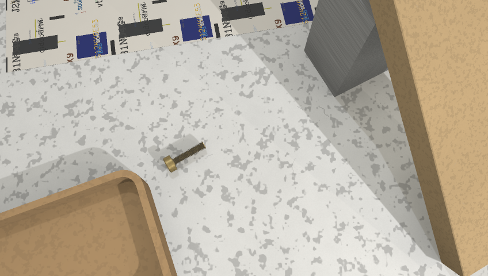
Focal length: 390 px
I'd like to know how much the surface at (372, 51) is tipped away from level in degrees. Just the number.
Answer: 90
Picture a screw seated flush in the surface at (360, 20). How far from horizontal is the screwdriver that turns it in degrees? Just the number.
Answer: 0
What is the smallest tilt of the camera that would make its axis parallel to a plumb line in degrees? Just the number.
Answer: 18
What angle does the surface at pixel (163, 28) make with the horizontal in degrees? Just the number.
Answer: 0
